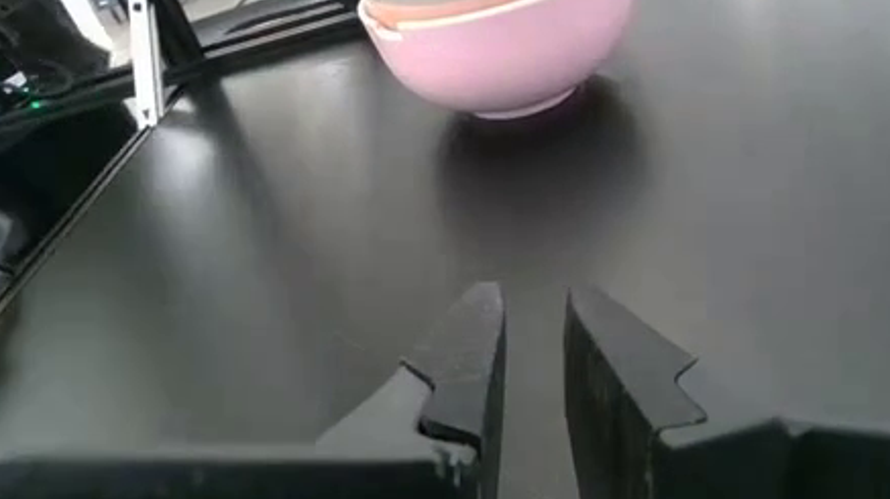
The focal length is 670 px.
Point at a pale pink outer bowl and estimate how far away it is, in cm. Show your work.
Location: (497, 62)
Edges: (394, 72), (631, 5)
Size in the image = sqrt((631 - 394)**2 + (72 - 5)**2) = 246 px
True size ~ 15.5 cm
Depth = focal length * true size / size in the image = 670 * 15.5 / 246 = 42.2 cm
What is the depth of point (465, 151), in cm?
44.0
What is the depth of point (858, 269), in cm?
26.8
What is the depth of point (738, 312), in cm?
26.9
